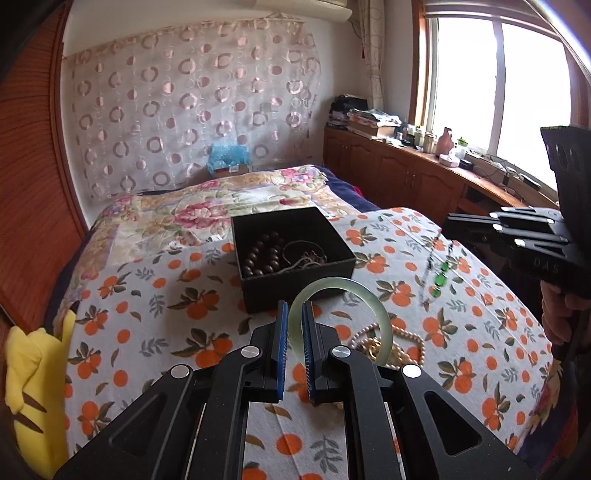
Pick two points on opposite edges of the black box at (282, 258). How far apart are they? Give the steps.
Physical size ≈ 14.5 cm
Opposite edges: (238, 266), (348, 247)
Size in the image = √((348 − 238)² + (266 − 247)²) = 112 px
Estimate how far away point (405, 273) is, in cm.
30.9
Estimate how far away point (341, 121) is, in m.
1.873
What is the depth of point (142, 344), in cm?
19.8
